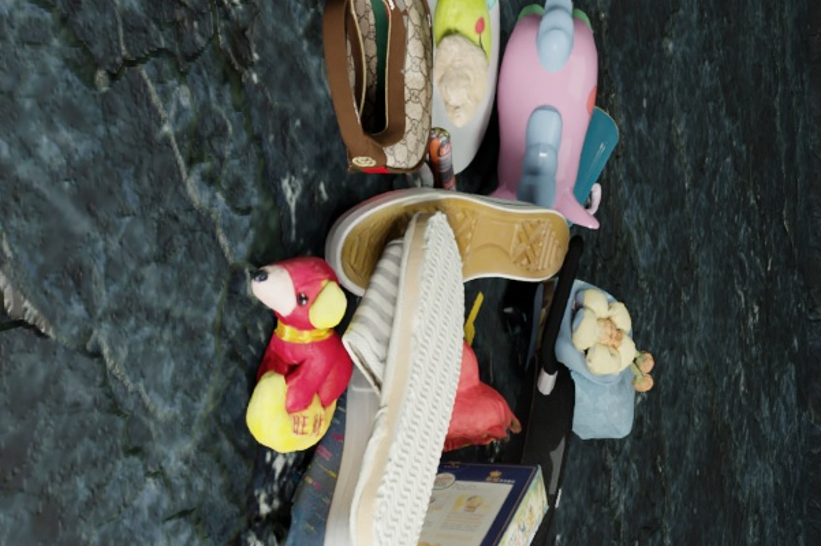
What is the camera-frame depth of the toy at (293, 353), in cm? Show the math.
Opposite edges: (302, 256), (297, 451)
Real span across the line of sight ≈ 13.2 cm
Apparent span = √((302 - 297)² + (451 - 256)²) = 195 px
Focal length ≈ 1250 px
Distance from the camera = focal length × real span / apparent span = 1250 × 13.2 / 195 = 84.6 cm
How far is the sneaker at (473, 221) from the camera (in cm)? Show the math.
Opposite edges: (324, 247), (569, 228)
Real span across the line of sight ≈ 19.5 cm
Apparent span = √((569 - 324)² + (247 - 228)²) = 246 px
Distance from the camera = focal length × real span / apparent span = 1250 × 19.5 / 246 = 99.1 cm
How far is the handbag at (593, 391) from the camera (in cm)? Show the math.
Opposite edges: (577, 279), (611, 438)
Real span across the line of sight ≈ 17.0 cm
Apparent span = √((611 - 577)² + (438 - 279)²) = 163 px
Distance from the camera = focal length × real span / apparent span = 1250 × 17.0 / 163 = 130.4 cm
